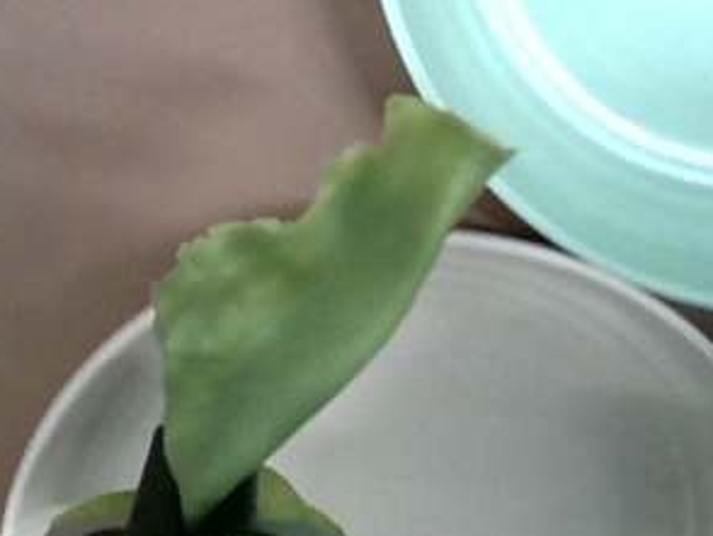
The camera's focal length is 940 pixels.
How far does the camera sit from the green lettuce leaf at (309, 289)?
5.4 in
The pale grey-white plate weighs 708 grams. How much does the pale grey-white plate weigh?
The pale grey-white plate weighs 708 grams.
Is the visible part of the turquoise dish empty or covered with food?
Empty
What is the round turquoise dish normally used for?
Holding or serving food
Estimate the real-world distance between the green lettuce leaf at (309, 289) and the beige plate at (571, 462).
5.5 in
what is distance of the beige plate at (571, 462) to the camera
10.0 in
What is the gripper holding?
A green, leafy piece like lettuce
